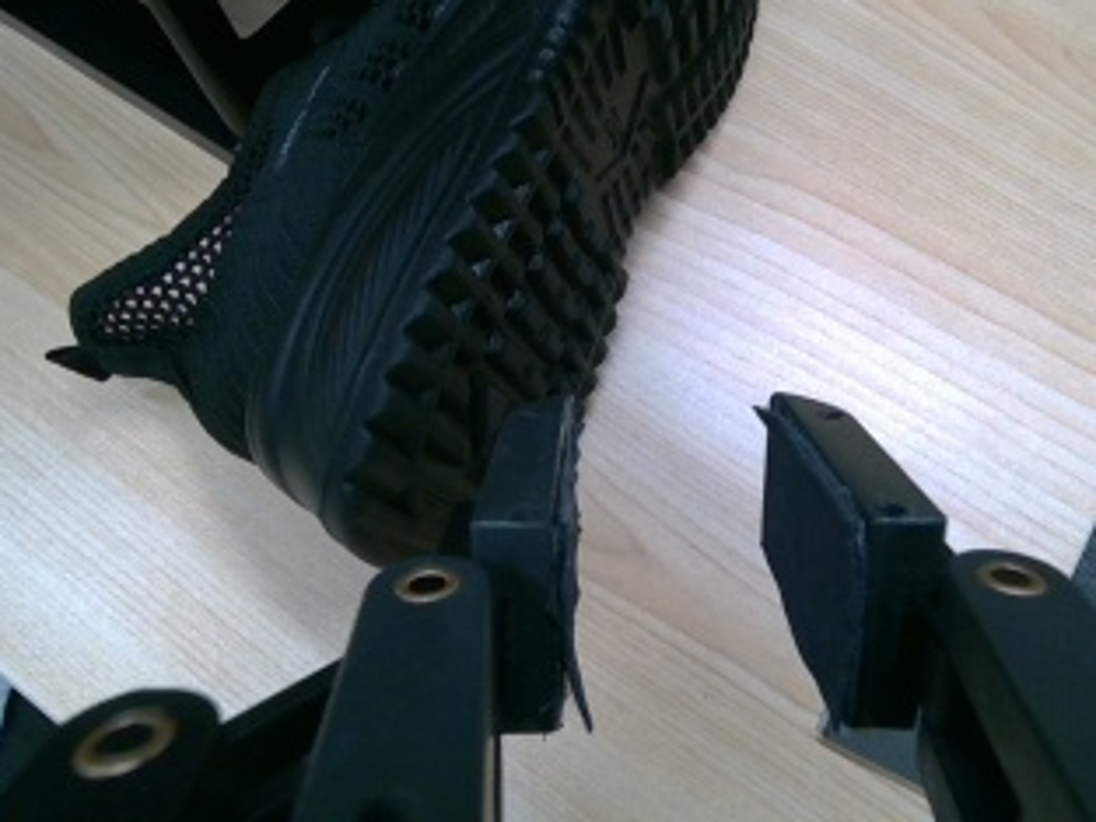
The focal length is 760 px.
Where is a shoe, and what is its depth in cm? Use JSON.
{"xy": [376, 299], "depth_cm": 14.1}
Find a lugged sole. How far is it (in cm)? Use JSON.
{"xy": [481, 341], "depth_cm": 15.6}
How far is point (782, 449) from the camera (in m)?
0.10
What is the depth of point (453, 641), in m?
0.06
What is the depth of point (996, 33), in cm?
27.3
